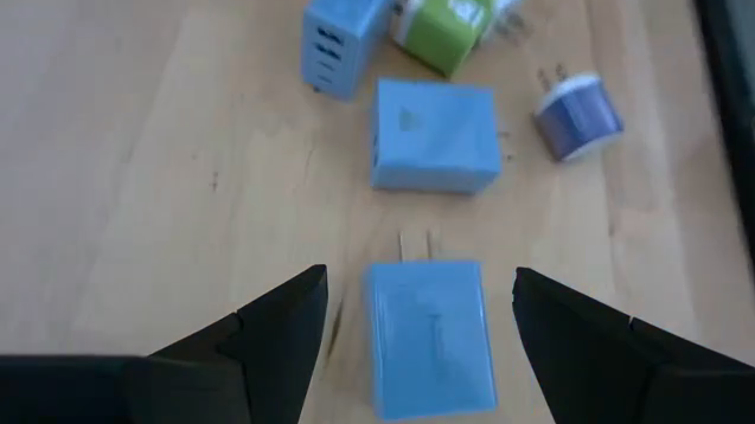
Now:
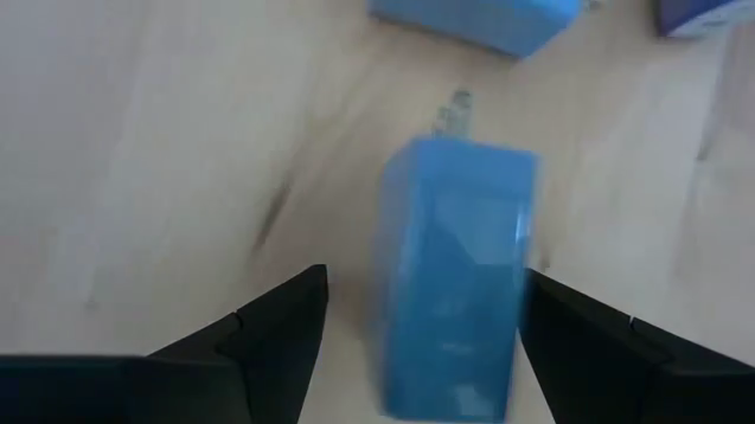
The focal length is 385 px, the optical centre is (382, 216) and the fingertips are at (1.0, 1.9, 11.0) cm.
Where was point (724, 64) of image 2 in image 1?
[605, 171]
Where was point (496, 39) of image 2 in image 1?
[455, 188]
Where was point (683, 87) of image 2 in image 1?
[584, 190]
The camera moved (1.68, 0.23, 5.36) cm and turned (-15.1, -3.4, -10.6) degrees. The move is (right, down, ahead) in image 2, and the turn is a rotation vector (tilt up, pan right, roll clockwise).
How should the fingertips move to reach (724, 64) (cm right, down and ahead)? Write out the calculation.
Same point in image 1: (605, 171)
Lens distortion: small
Corrected for the turn = (605, 171) rotated by (15.1, 3.4, 10.6) degrees = (665, 109)
Disparity in x = 665 - 724 = -59 px
Pixels from centre = 665 - 382 = 283 px
Depth = (focal length · move right - pixels from centre · move ahead) / disparity = (385 · 1.68 - 283 · 5.36) / (-59) = (646.8 - 1516.88) / (-59) = -870.08 / (-59) = 14.7 cm
Right of the camera ≈ 13.2 cm
Down from the camera ≈ -5.9 cm
Offset = (right, down, depth) - fingertips = (13.2, -5.9, 14.7) - (1.0, 1.9, 11.0) = (12.2, -7.8, 3.7) cm
Is that point where the fingertips would close? no
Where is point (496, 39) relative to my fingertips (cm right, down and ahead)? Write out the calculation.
Same point in image 1: (455, 188)
Lens distortion: small
Corrected for the turn = (455, 188) rotated by (15.1, 3.4, 10.6) degrees = (497, 98)
Disparity in y = 98 - 39 = 59 px
Pixels from centre = 98 - 216 = -118 px
Depth = (focal length · move down - pixels from centre · move ahead) / disparity = (385 · 0.23 - (-118) · 5.36) / 59 = (88.55 - (-632.48)) / 59 = 721.03 / 59 = 12.2 cm
Right of the camera = (x - centre x) · depth / focal length = (496 - 382) · 12.2 / 385 = 3.6 cm
Down from the camera = (y - centre y) · depth / focal length = (39 - 216) · 12.2 / 385 = -5.6 cm
Offset = (right, down, depth) - fingertips = (3.6, -5.6, 12.2) - (1.0, 1.9, 11.0) = (2.6, -7.5, 1.2) cm
Is that point where the fingertips would close? no
